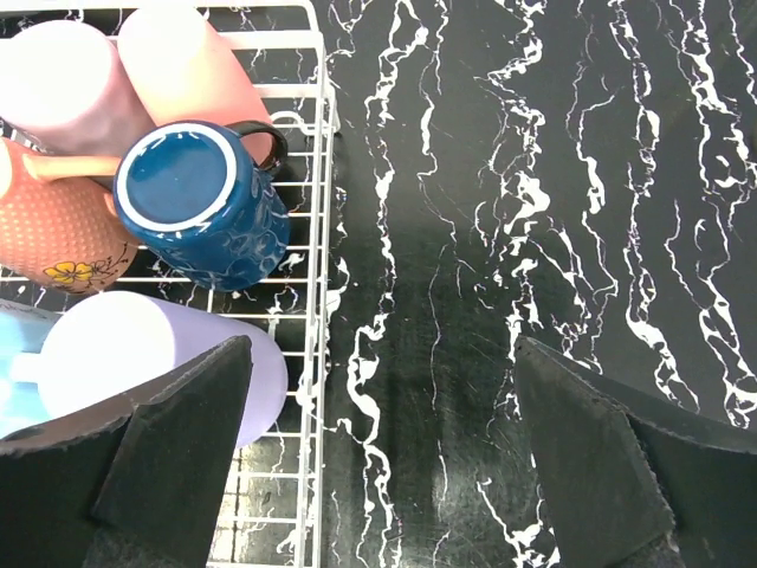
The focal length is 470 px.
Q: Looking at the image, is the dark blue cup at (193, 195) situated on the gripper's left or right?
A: Left.
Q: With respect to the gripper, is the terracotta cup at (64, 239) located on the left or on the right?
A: Left.
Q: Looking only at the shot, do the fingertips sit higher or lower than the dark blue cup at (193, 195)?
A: Lower.
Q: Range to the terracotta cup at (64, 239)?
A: 28.2 cm.
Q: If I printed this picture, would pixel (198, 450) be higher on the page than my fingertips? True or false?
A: False.
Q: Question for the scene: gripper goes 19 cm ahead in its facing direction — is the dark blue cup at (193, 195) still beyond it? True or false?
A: False.
